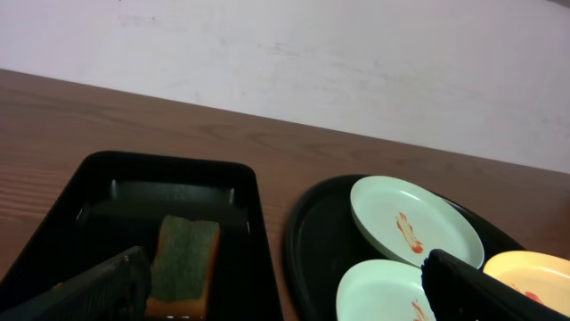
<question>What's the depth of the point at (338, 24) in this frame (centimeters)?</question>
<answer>Approx. 53.9 cm</answer>
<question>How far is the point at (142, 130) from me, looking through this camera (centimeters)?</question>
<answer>Approx. 45.5 cm</answer>
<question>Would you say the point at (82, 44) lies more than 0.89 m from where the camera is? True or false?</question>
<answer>False</answer>
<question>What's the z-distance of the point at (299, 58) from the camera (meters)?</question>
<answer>Approx. 0.563 m</answer>
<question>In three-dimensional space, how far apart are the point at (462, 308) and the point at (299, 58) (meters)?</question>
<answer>Approx. 0.542 m</answer>
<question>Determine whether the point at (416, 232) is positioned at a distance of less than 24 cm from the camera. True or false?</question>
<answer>False</answer>
